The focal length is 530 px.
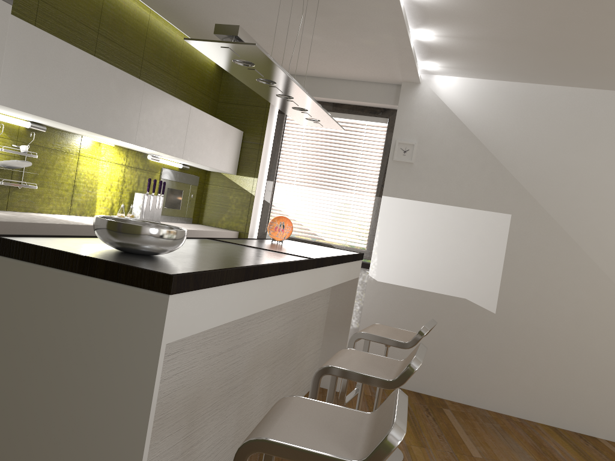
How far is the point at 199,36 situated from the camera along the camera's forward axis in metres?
4.42

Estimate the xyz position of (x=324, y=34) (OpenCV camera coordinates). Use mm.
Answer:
(124, -1417, 3848)

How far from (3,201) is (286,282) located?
183 centimetres

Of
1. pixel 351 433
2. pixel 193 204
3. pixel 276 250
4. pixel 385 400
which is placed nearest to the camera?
pixel 351 433

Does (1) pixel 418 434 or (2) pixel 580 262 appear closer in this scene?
(1) pixel 418 434

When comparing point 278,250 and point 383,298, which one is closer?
point 278,250

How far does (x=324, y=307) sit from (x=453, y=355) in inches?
49.6

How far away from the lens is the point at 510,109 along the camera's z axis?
4470mm

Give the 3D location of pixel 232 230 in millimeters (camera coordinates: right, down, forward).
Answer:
(-737, 3, 5210)

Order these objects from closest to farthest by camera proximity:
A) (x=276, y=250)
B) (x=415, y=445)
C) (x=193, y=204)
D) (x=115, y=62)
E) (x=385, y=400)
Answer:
(x=385, y=400)
(x=276, y=250)
(x=415, y=445)
(x=115, y=62)
(x=193, y=204)

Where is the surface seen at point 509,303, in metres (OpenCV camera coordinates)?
(1.69, 0.61, 4.44)

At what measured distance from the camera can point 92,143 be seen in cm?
371

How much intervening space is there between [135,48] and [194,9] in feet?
1.83

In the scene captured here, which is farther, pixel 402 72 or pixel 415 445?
pixel 402 72

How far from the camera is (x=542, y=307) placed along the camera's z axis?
4370mm

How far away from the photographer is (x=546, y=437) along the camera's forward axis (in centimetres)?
404

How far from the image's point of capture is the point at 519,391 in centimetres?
440

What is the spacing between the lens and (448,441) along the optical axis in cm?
363

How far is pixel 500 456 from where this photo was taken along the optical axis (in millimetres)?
3520

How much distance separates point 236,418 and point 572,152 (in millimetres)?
3388

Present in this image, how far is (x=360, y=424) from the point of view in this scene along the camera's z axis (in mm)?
1663

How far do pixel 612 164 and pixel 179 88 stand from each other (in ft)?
11.9

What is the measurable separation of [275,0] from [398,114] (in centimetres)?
174
